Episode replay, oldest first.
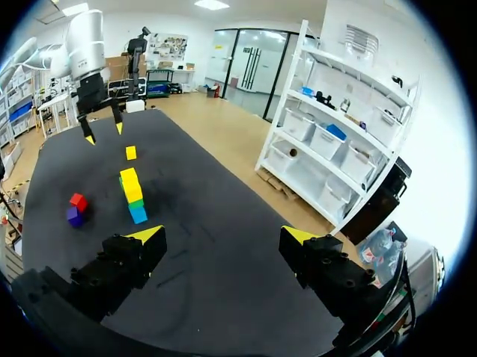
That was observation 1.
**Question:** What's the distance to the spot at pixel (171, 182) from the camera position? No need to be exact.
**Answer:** 38 cm

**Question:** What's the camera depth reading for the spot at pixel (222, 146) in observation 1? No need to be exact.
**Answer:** 204 cm

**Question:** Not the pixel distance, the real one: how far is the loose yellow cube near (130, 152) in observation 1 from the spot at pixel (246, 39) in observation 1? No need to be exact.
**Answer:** 403 cm

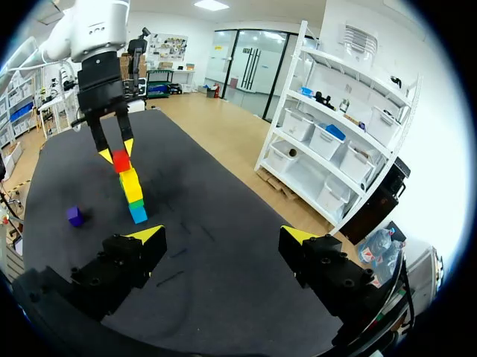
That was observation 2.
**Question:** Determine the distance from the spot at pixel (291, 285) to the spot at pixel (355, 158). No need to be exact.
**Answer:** 120 cm

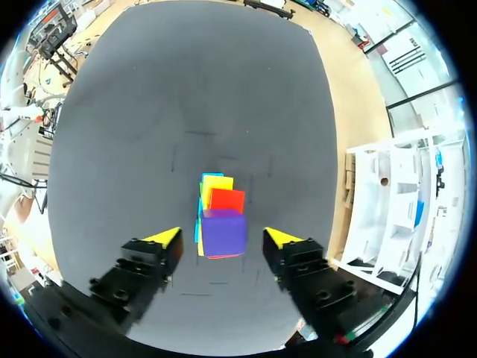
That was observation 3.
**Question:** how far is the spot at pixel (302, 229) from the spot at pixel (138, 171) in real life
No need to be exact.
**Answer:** 32 cm

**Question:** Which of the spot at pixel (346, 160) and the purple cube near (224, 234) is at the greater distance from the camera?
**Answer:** the spot at pixel (346, 160)

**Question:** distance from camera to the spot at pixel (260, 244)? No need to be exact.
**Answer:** 26 cm

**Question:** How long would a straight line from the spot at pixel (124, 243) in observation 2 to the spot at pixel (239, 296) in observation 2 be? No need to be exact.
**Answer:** 25 cm

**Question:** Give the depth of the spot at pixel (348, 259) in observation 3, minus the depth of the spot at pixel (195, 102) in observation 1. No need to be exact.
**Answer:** -224 cm

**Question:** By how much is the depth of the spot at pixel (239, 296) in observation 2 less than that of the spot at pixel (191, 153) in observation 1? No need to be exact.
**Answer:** 29 cm

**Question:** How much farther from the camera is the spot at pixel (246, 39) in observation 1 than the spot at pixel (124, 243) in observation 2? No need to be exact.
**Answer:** 262 cm

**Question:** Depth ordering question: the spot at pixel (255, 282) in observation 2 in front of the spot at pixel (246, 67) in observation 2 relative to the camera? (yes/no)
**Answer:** yes

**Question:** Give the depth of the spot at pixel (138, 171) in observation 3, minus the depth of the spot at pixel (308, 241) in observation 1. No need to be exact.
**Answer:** 15 cm

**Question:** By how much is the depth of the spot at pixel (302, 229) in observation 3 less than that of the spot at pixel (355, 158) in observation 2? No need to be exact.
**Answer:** 68 cm

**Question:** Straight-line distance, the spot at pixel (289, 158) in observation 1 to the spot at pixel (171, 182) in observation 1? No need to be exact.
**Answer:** 130 cm

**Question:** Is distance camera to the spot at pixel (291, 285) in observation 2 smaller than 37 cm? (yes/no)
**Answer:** yes

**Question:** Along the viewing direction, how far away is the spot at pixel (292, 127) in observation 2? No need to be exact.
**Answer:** 132 cm

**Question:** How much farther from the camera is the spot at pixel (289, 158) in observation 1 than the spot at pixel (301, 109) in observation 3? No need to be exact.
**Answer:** 119 cm

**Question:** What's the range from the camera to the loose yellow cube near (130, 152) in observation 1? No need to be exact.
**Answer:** 39 cm

